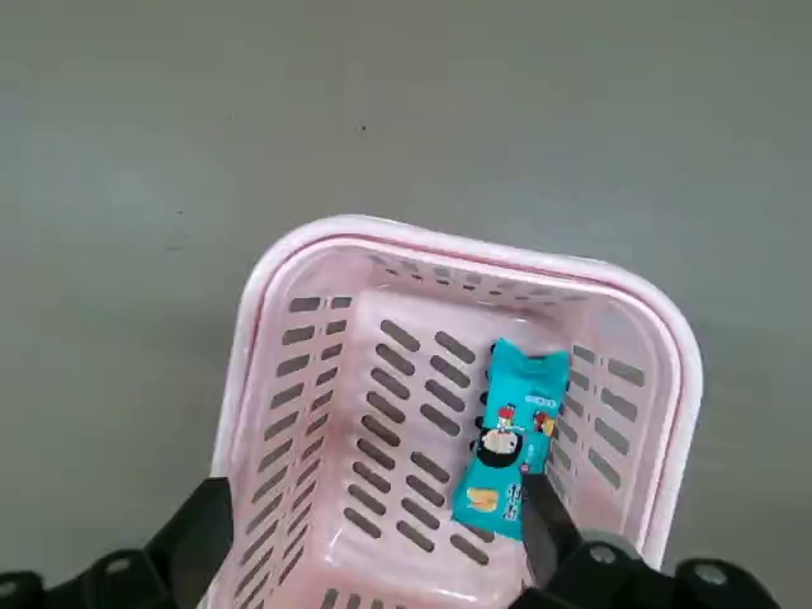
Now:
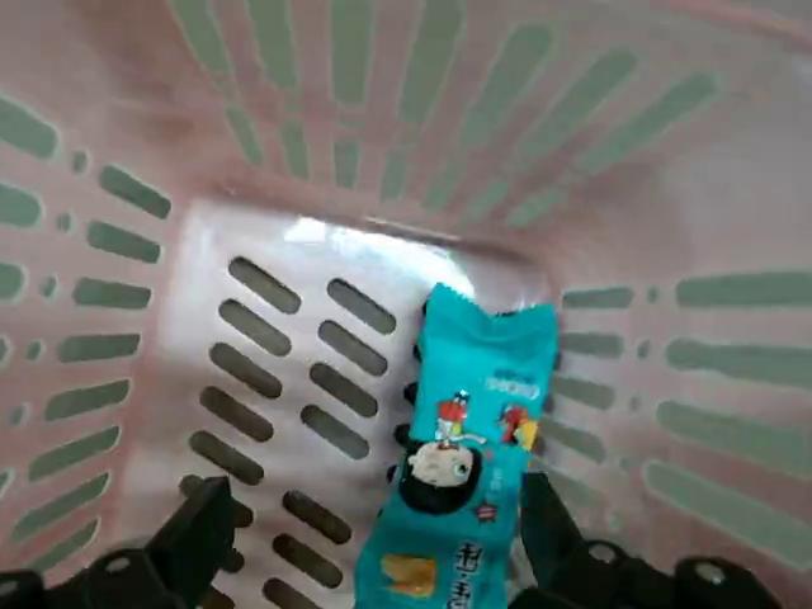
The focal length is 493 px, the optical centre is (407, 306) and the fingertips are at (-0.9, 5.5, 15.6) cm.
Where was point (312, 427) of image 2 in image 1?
[426, 416]
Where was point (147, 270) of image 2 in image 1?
[342, 335]
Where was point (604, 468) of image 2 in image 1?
[577, 448]
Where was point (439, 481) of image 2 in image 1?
[499, 450]
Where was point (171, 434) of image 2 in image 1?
[352, 416]
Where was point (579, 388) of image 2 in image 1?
[572, 404]
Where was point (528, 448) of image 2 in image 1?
[549, 434]
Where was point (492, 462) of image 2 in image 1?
[528, 441]
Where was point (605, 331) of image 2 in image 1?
[584, 374]
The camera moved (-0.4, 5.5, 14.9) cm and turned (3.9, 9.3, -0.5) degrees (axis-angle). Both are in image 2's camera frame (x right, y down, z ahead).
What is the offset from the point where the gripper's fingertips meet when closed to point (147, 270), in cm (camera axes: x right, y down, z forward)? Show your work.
Same point in image 1: (342, 335)
Lens distortion: small
Without the rotation = (342, 335) rotated by (-3.9, -9.3, 0.5) degrees = (257, 370)
Shift in x = 257 − 147 = 110 px
Pixels from centre = 257 − 407 = -150 px
Depth = (focal length × move right − pixels from centre × move ahead) ÷ shift = (493 × (-0.4) − (-150) × 14.9) ÷ 110 = (-197.2 − (-2235)) ÷ 110 = 2037.8 ÷ 110 = 18.5 cm
Right of the camera = (x − centre x) × depth ÷ focal length = (147 − 407) × 18.5 ÷ 493 = -9.8 cm
Down from the camera = (y − centre y) × depth ÷ focal length = (270 − 306) × 18.5 ÷ 493 = -1.4 cm
Offset = (right, down, depth) − fingertips = (-9.8, -1.4, 18.5) − (-0.9, 5.5, 15.6) = (-8.9, -6.9, 2.9) cm
Between the fingers? no
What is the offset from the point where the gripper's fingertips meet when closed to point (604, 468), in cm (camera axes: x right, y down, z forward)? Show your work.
Same point in image 1: (577, 448)
Lens distortion: small
Without the rotation = (577, 448) rotated by (-3.9, -9.3, 0.5) degrees = (493, 480)
Shift in x = 493 − 604 = -111 px
Pixels from centre = 493 − 407 = 86 px
Depth = (focal length × move right − pixels from centre × move ahead) ÷ shift = (493 × (-0.4) − 86 × 14.9) ÷ (-111) = (-197.2 − 1281.4) ÷ (-111) = -1478.6 ÷ (-111) = 13.3 cm
Right of the camera = (x − centre x) × depth ÷ focal length = (604 − 407) × 13.3 ÷ 493 = 5.3 cm
Down from the camera = (y − centre y) × depth ÷ focal length = (468 − 306) × 13.3 ÷ 493 = 4.4 cm
Offset = (right, down, depth) − fingertips = (5.3, 4.4, 13.3) − (-0.9, 5.5, 15.6) = (6.2, -1.1, -2.3) cm
Between the fingers? no
